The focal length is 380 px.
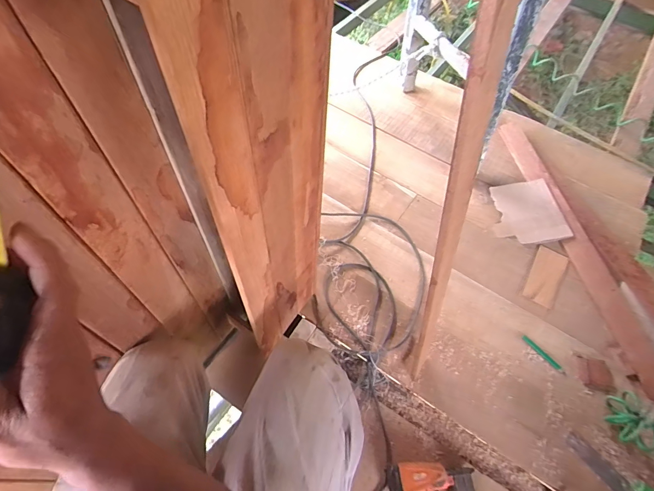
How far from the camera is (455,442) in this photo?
2.606ft

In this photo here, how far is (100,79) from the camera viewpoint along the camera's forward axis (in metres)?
0.332

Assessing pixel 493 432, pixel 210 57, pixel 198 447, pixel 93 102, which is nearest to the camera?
pixel 210 57

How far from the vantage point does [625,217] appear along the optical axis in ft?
3.148

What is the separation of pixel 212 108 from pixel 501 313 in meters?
0.876

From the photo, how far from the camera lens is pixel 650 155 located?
210.9 cm

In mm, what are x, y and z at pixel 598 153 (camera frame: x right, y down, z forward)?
(815, -277, 1133)

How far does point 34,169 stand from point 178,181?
166 millimetres

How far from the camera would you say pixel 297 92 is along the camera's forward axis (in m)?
0.410

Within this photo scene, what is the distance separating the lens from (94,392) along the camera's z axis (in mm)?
271

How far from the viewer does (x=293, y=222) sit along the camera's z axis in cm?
58.9

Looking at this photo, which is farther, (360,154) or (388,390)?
(360,154)

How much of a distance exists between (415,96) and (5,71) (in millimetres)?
1281

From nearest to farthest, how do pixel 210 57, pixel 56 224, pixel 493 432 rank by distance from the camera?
pixel 210 57 < pixel 56 224 < pixel 493 432

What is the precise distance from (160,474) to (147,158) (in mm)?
313

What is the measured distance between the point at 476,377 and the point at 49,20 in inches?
36.51

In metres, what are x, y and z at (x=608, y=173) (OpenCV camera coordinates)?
(0.794, -0.203, 1.065)

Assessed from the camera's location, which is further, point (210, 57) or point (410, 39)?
point (410, 39)

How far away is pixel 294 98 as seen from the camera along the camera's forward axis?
41.1 centimetres

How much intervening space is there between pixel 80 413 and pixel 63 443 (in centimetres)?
1.9

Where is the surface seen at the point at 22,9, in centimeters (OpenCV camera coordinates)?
(-21.4, -16.5, 26.4)

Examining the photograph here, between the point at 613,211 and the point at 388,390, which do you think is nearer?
the point at 388,390

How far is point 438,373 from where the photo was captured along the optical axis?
2.863ft
